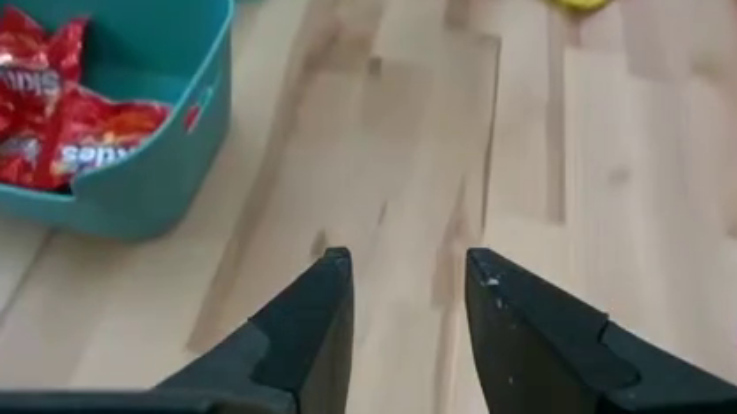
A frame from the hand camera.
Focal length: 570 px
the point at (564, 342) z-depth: 0.07 m
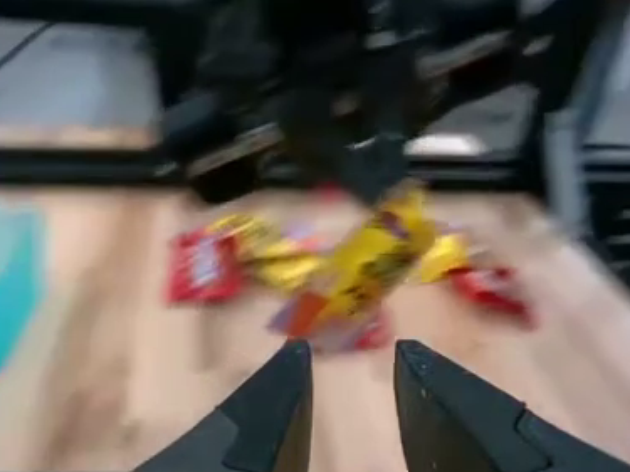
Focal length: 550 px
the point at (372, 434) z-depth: 0.36 m
